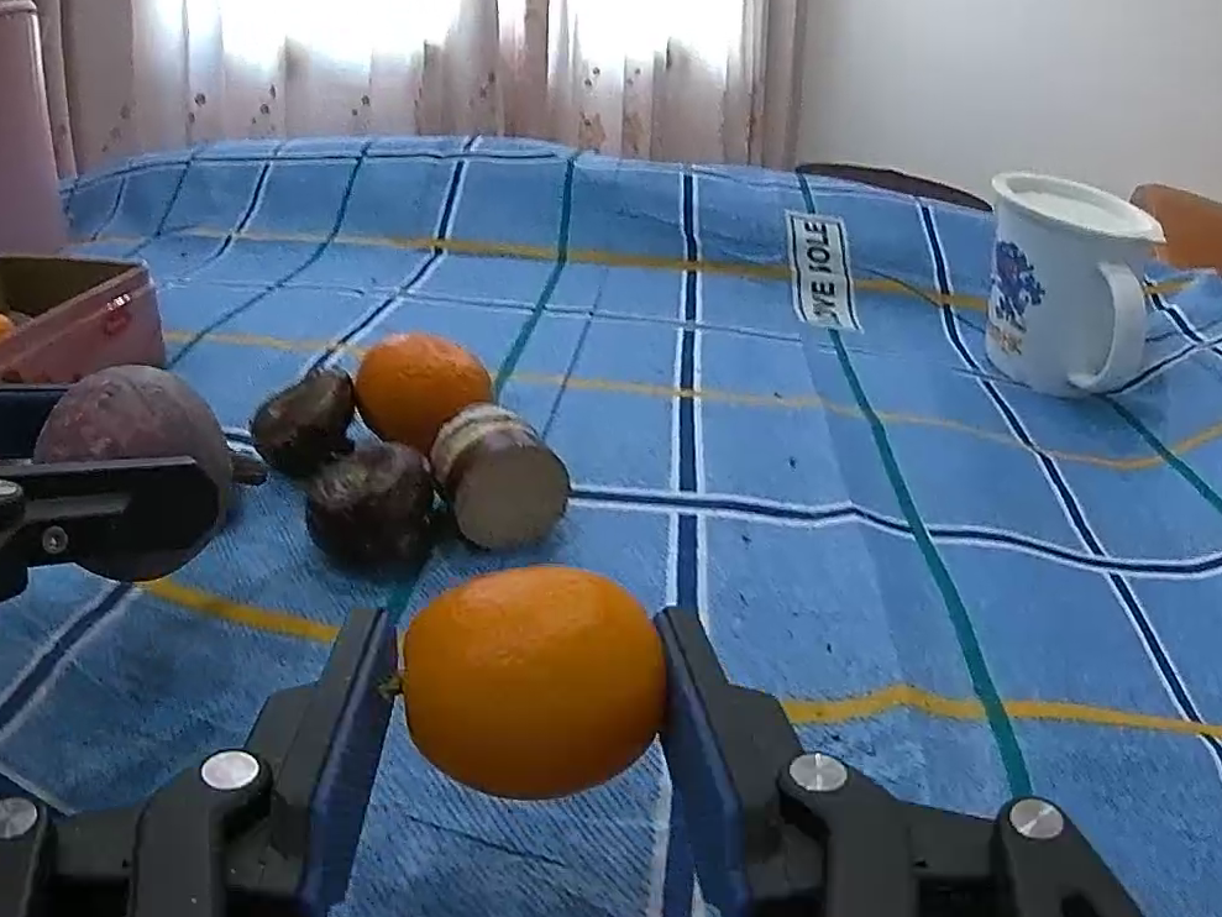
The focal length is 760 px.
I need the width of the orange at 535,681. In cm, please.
3.6 cm
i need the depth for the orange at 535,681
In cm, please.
9.5 cm
